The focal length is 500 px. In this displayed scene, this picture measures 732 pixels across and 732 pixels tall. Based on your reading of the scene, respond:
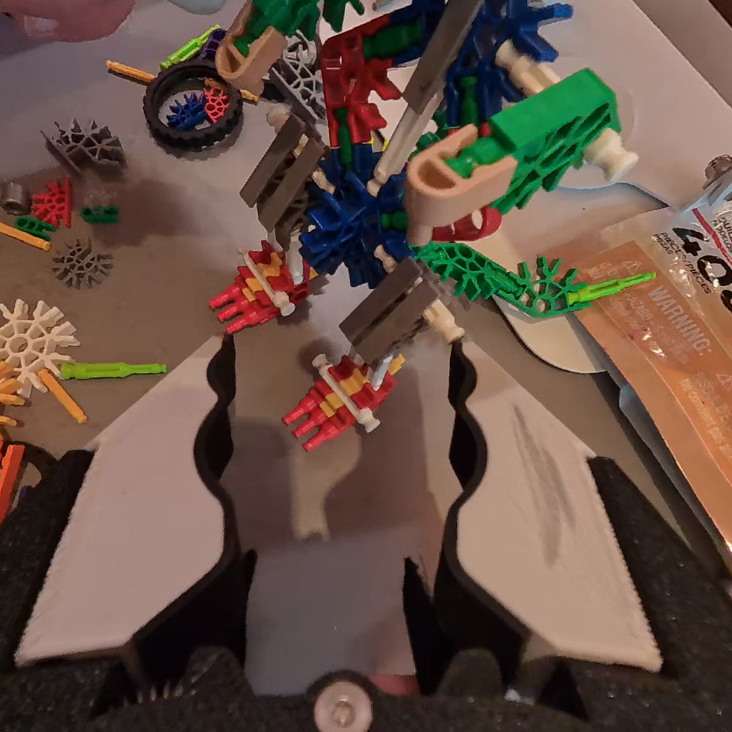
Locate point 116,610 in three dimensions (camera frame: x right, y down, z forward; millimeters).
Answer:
(-33, 32, 62)

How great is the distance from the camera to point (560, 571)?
7.0 cm

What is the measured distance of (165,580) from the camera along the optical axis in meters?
0.066

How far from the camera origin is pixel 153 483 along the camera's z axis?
8.2 centimetres

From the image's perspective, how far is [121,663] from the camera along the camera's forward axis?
56mm

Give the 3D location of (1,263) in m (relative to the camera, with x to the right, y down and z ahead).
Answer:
(-0.147, -0.040, 0.198)

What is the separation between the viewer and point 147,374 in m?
0.189

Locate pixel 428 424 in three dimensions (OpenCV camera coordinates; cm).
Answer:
(2.4, 2.4, 19.5)

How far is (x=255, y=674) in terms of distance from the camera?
6.18 inches

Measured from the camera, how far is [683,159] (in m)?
0.249

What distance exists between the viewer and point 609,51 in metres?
0.270

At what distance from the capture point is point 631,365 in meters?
0.195

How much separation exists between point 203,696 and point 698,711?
54mm
